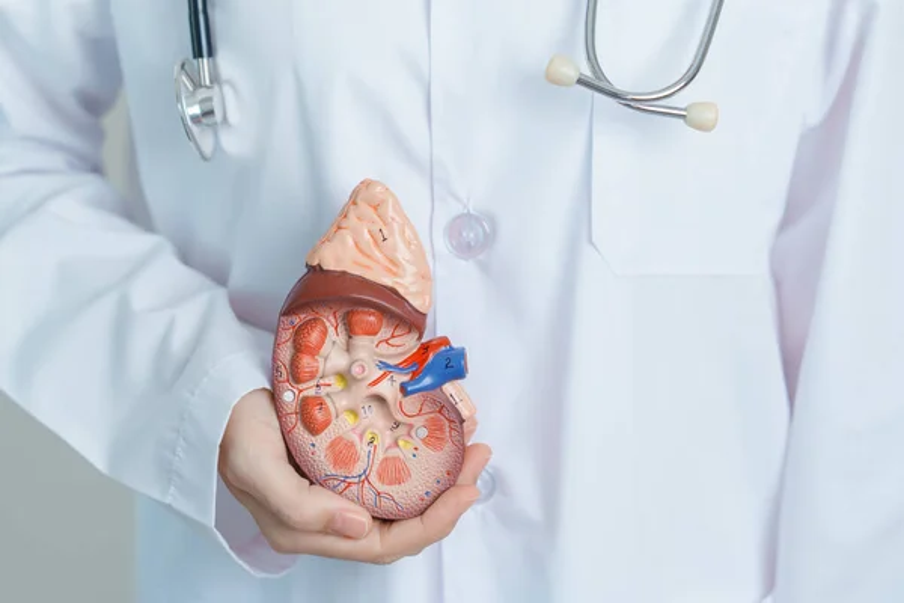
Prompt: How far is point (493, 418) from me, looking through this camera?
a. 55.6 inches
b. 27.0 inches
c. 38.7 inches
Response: c

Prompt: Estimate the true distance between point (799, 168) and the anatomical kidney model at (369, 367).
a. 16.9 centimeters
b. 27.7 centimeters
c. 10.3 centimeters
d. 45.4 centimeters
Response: b

